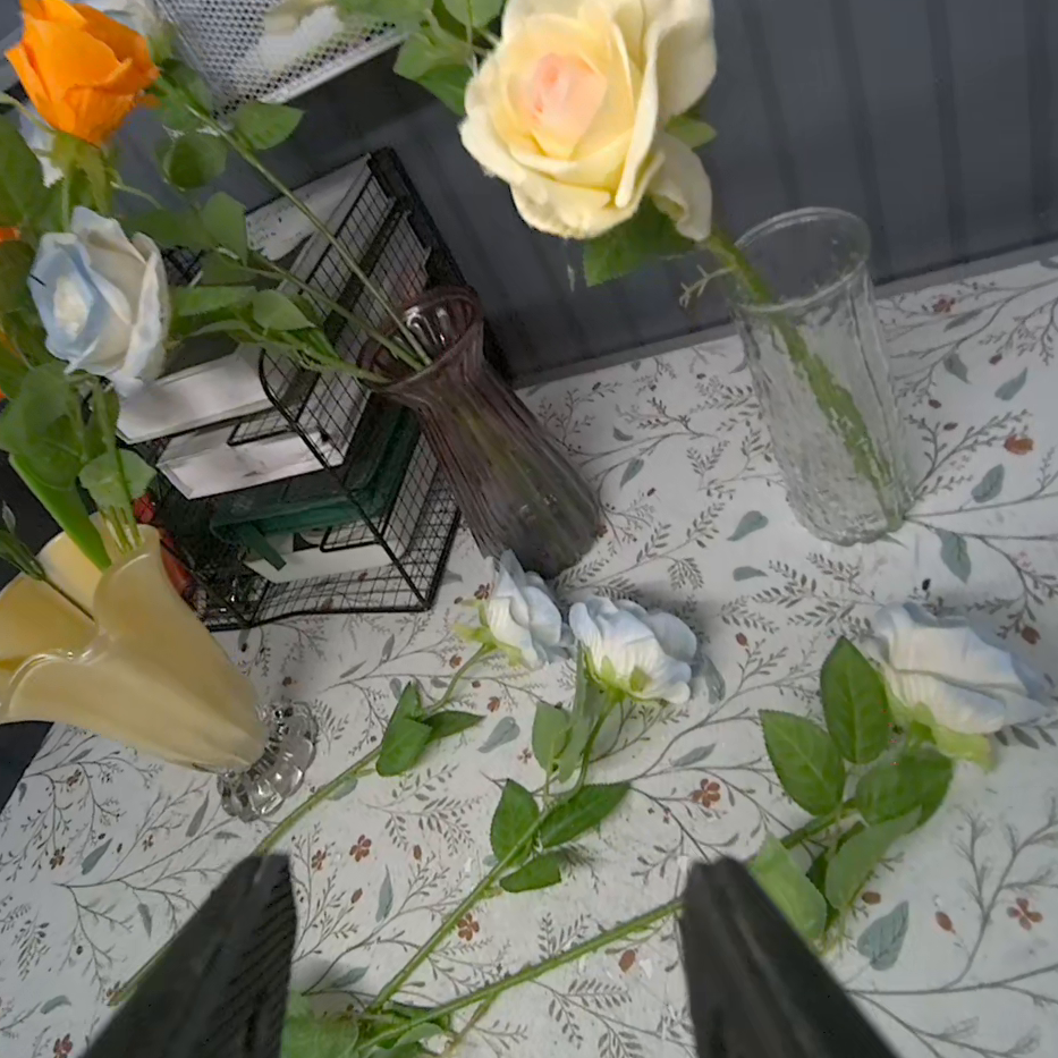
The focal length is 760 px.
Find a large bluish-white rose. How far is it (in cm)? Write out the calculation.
Position in the image: (100, 288)
Edge pixels: (32, 267), (168, 329)
Span in pixels = √((168 − 32)² + (329 − 267)²) = 149 px
True span ≈ 7.7 cm
Depth = focal length × true span / span in pixels = 760 × 7.7 / 149 = 39.3 cm
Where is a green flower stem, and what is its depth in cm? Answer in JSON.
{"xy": [834, 397], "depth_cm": 42.6}
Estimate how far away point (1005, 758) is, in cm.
38.8
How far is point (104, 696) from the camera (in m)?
0.469
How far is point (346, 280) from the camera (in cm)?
62.0
